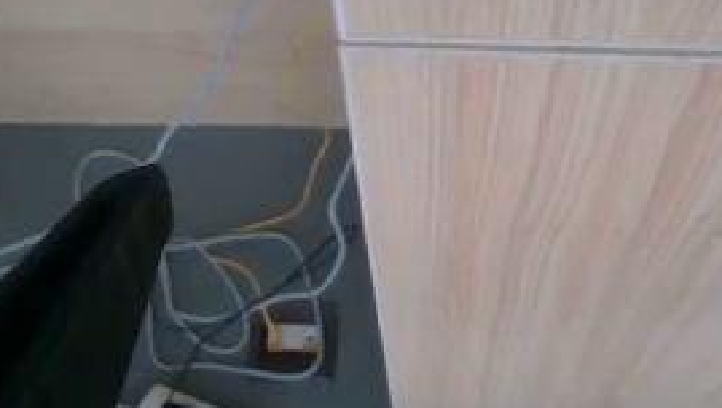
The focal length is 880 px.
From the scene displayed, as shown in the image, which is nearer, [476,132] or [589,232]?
[476,132]

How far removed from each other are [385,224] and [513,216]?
76 millimetres

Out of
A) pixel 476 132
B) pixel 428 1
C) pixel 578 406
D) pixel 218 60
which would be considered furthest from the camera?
pixel 218 60

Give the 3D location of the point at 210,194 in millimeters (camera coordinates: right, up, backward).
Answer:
(-190, 11, -1181)

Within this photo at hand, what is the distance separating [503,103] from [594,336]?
312 mm

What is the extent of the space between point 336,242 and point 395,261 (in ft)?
1.887

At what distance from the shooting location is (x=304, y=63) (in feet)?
3.597

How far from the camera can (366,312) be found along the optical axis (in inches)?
43.65

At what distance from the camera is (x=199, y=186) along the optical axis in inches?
46.80

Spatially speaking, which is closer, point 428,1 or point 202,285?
point 428,1

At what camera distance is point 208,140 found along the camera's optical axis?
1218mm

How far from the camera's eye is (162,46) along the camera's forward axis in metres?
1.096

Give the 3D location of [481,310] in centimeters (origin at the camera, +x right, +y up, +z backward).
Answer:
(8.8, -7.7, -63.3)

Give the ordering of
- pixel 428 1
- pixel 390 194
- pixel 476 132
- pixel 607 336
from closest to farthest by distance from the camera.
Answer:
pixel 428 1 < pixel 476 132 < pixel 390 194 < pixel 607 336

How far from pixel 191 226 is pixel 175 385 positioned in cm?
20.8

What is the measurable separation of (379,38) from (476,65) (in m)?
0.045

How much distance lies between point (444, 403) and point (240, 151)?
0.515 metres

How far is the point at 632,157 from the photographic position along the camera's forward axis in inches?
17.62

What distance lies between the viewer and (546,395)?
2.624 ft

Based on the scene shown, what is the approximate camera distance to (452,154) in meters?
0.456

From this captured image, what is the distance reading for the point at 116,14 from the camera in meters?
1.057

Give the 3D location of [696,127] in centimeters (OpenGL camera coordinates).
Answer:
(16.5, 3.7, -42.2)

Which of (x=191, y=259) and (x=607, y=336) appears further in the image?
(x=191, y=259)
